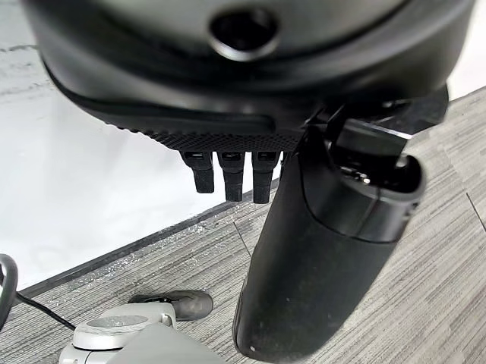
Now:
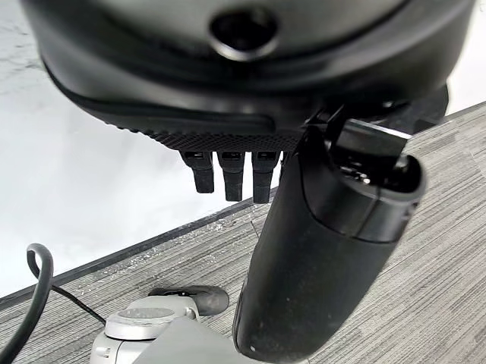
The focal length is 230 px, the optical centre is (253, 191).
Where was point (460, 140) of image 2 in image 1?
[434, 137]
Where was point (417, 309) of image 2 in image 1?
[395, 302]
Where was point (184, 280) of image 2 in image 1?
[165, 285]
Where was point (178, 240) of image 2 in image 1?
[158, 245]
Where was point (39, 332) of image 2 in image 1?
[13, 347]
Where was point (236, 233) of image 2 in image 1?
[219, 234]
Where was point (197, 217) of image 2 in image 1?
[178, 220]
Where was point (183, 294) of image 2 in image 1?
[164, 300]
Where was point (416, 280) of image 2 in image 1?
[394, 274]
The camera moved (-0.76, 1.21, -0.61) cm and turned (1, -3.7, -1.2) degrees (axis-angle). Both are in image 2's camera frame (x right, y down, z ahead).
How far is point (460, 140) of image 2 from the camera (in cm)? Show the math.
Match in image 1: (434, 137)
Lens distortion: small
Corrected for the turn = (434, 137) rotated by (-1, 3.7, 1.2) degrees = (460, 142)
Disparity in y = 142 − 140 = 2 px, too small to triangulate
Estimated depth ≈ 84.4 cm
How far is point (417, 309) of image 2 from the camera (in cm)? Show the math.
Match in image 1: (395, 302)
Lens distortion: small
Corrected for the turn = (395, 302) rotated by (-1, 3.7, 1.2) degrees = (415, 315)
Disparity in y = 315 − 309 = 6 px, too small to triangulate
Estimated depth ≈ 66.2 cm
